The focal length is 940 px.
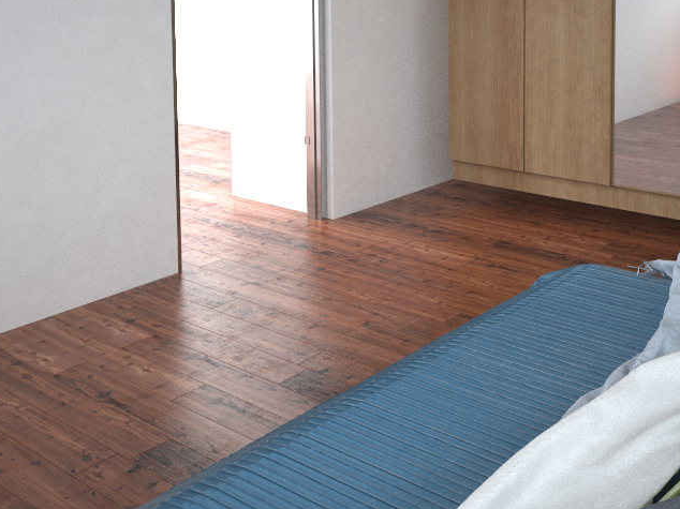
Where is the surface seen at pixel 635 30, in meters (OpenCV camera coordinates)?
(1.29, -0.95, 3.95)

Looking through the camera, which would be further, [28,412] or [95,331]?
[95,331]

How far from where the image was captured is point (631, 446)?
1.89 m

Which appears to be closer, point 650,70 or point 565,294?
point 565,294

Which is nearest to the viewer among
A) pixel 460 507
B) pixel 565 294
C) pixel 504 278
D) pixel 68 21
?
pixel 460 507

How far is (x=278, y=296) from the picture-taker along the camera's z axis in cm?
367

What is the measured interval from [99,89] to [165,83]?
31 centimetres

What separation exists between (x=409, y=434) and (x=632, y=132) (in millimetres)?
2487

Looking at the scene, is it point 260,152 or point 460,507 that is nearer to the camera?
point 460,507

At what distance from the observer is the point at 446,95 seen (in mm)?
5133

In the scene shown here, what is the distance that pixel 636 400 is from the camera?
6.78 ft

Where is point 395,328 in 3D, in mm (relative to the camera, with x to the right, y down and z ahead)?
(191, 244, 3367)

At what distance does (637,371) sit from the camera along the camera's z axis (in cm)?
212

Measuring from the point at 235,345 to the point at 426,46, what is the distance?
90.2 inches

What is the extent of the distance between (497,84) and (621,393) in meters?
2.67

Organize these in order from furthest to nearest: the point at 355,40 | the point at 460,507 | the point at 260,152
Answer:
1. the point at 260,152
2. the point at 355,40
3. the point at 460,507

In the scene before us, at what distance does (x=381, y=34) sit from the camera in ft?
15.1

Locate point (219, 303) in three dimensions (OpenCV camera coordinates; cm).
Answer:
(-44, 17, 361)

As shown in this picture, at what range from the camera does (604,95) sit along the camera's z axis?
412cm

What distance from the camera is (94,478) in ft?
8.32

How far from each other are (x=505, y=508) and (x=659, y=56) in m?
2.76

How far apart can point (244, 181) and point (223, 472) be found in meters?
3.13

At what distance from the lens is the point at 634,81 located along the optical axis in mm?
4023
